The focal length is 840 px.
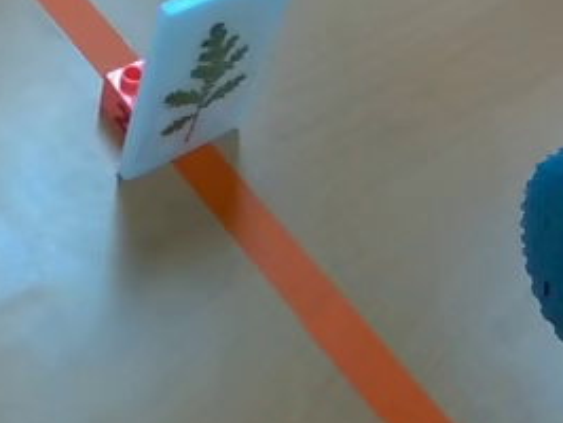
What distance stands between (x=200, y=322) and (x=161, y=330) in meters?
0.013

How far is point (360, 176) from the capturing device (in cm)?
33.2

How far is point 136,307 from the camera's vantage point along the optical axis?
28.0 centimetres

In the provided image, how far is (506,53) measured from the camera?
386 mm

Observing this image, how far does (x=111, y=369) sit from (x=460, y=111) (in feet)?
0.605

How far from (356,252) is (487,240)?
54 mm

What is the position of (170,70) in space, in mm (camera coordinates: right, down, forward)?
(-35, -44, 260)

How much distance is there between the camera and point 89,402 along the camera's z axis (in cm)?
26.1

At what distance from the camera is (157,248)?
0.292 metres

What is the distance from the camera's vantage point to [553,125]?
373mm

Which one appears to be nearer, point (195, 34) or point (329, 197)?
point (195, 34)

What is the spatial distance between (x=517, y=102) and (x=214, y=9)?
0.173 metres

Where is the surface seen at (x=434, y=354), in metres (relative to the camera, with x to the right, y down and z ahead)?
(0.051, 0.049, 0.305)

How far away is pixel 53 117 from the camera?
305 mm

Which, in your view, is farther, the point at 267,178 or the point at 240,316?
the point at 267,178

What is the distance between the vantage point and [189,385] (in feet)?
0.897

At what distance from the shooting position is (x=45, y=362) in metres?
0.262

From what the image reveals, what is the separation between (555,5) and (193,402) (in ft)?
0.858

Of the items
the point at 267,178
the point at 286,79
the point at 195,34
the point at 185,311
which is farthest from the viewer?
the point at 286,79

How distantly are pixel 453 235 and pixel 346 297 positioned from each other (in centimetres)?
5.4

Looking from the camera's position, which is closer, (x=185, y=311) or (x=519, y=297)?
(x=185, y=311)

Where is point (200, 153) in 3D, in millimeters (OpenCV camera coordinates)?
(-31, -22, 316)

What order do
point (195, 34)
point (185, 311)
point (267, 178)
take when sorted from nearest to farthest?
point (195, 34)
point (185, 311)
point (267, 178)
